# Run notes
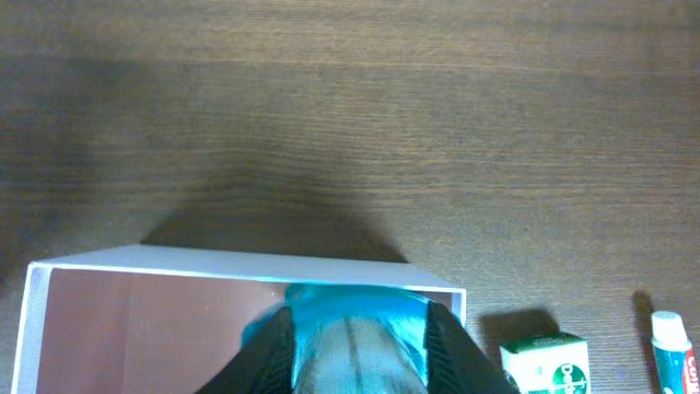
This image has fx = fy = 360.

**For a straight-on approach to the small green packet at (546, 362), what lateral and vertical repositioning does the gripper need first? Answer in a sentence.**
Move the gripper 134 millimetres to the right and 129 millimetres down.

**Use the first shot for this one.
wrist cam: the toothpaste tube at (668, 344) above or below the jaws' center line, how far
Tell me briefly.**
Target offset 137 millimetres down.

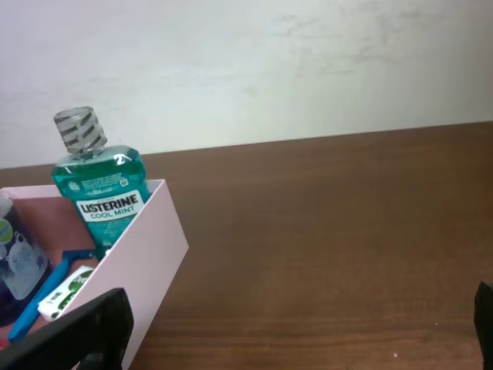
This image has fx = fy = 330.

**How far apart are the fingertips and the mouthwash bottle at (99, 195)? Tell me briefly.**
My estimate: 278 millimetres.

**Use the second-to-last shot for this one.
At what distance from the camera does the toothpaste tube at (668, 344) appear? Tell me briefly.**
About 260 millimetres from the camera.

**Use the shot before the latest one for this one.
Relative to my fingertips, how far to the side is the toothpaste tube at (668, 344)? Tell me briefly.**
237 millimetres to the right.

